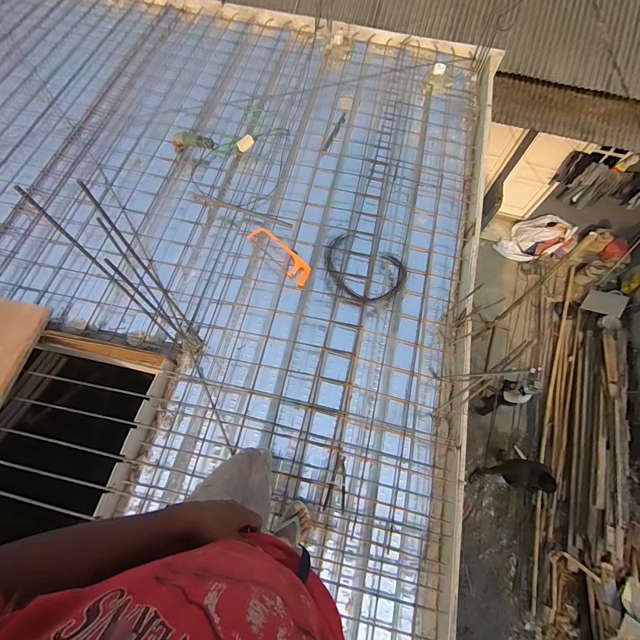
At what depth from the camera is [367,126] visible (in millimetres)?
2459

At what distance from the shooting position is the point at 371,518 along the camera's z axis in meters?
1.388

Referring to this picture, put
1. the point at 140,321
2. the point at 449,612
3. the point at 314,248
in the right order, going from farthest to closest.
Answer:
1. the point at 314,248
2. the point at 140,321
3. the point at 449,612

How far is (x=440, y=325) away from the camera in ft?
5.903

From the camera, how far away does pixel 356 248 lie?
1.942 metres

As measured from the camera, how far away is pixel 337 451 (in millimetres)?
1472

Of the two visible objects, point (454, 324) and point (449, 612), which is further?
point (454, 324)

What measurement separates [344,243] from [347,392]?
0.892 m

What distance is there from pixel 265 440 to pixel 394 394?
2.136ft

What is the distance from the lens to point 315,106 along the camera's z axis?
2487mm

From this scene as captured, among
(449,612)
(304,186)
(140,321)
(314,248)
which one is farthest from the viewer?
(304,186)

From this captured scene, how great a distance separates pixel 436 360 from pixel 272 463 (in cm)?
98.6

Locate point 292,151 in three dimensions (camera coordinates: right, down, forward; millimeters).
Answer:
(-192, -1181, 2275)

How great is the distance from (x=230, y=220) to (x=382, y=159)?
1.149m

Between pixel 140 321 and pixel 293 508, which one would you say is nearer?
pixel 293 508

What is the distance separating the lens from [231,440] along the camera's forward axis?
1477 millimetres

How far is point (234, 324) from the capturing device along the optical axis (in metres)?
1.737

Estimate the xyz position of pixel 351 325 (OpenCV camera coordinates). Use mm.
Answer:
(167, 31, 1699)

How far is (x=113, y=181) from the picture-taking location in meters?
2.075

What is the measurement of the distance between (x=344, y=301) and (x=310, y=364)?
15.73 inches

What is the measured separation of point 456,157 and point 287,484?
2.402 meters

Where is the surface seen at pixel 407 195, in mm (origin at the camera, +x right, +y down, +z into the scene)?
(593, -841, 2186)

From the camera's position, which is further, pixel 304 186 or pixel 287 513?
pixel 304 186
